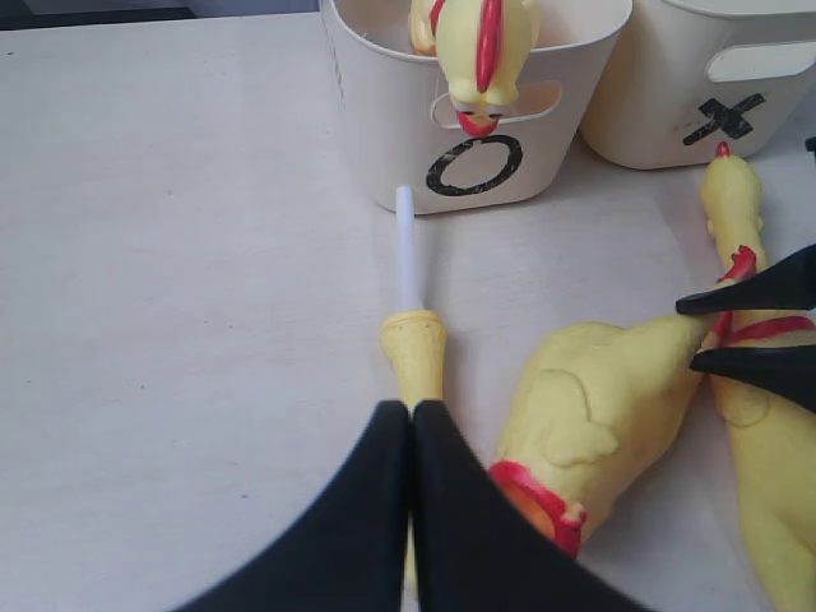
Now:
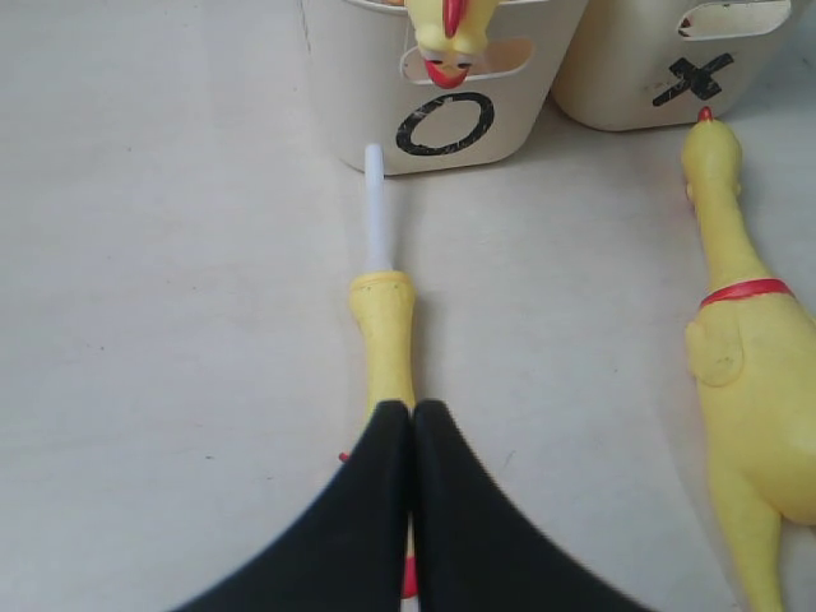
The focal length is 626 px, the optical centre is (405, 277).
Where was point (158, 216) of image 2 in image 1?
[197, 256]
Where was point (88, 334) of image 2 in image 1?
[129, 372]
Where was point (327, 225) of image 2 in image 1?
[358, 263]
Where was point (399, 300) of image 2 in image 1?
[431, 339]
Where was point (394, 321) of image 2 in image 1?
[426, 360]
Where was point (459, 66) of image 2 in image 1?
[490, 117]
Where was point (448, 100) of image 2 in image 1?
[476, 142]
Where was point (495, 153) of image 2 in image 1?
[523, 192]
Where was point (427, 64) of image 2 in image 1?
[459, 114]
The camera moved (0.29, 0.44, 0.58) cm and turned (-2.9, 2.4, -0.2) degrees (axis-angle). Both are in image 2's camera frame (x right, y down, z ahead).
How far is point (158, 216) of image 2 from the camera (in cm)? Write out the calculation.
In image 1: (197, 256)
Lens distortion: small
Without the rotation = (197, 256) rotated by (2.9, -2.4, 0.2) degrees = (167, 223)
Parallax in x = 167 − 158 = 9 px, too small to triangulate
Estimated depth ≈ 41.4 cm
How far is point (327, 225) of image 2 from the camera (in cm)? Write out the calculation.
In image 1: (358, 263)
Lens distortion: small
Without the rotation = (358, 263) rotated by (2.9, -2.4, 0.2) degrees = (331, 231)
Parallax in y = 231 − 225 = 6 px, too small to triangulate
Estimated depth ≈ 42.2 cm
